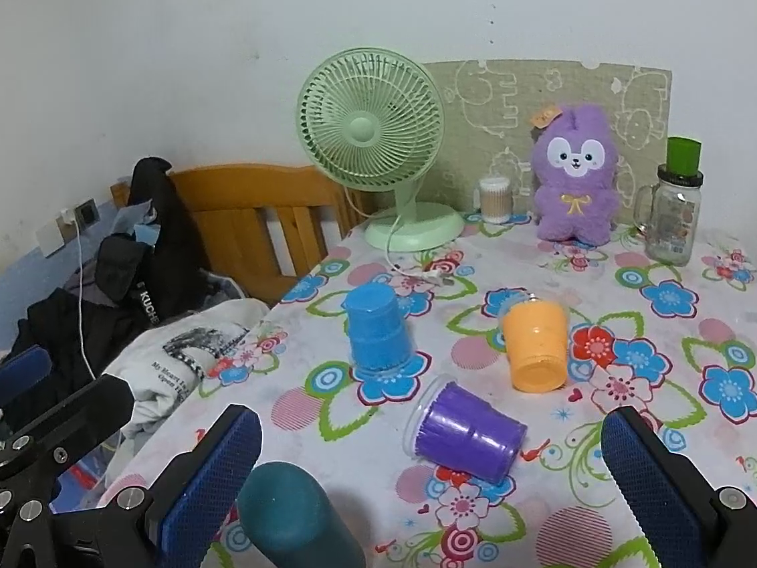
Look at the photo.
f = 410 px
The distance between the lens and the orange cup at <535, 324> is 38.3cm.
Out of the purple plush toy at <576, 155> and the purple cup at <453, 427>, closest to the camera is the purple cup.
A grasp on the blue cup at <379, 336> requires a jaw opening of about 6.1cm.
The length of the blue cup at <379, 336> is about 9.3cm.
